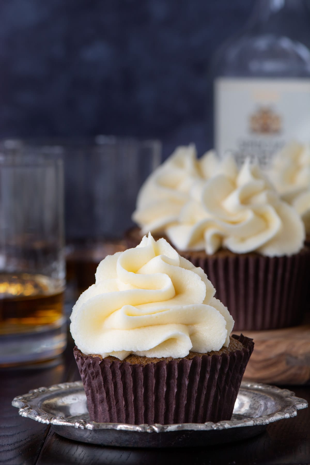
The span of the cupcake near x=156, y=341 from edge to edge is 2.8 inches.
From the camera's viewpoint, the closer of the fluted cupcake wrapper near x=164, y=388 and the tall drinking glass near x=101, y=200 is the fluted cupcake wrapper.
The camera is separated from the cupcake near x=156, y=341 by 15.2 inches.
